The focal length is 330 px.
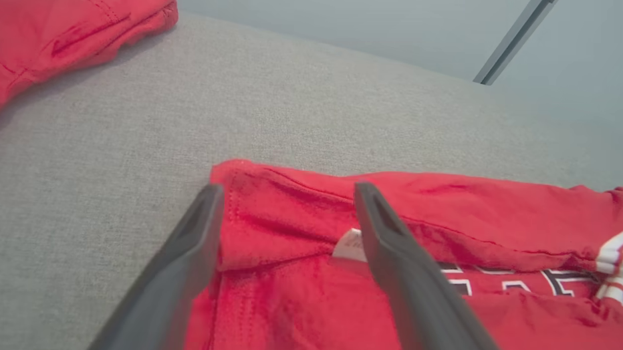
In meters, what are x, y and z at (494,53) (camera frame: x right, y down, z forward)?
(0.442, -0.294, 0.797)

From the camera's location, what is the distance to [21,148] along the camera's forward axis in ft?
0.587

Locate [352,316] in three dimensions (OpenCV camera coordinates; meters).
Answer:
(0.020, 0.069, 0.169)

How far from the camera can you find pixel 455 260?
0.721ft

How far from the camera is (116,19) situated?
235mm

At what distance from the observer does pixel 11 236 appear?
0.151 m

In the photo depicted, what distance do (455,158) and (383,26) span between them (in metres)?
0.490

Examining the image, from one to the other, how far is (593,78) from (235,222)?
1.108 metres

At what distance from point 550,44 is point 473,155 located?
71.2 centimetres

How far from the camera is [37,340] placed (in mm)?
133

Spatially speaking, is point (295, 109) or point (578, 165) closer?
point (295, 109)

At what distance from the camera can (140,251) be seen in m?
0.167

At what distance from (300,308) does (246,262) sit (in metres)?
0.033

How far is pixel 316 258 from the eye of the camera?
0.585 feet

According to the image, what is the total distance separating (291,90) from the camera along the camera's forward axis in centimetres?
30.1

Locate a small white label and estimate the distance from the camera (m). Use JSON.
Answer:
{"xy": [349, 244], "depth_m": 0.176}

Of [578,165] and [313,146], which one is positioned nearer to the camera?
[313,146]

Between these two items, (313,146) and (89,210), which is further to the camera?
(313,146)
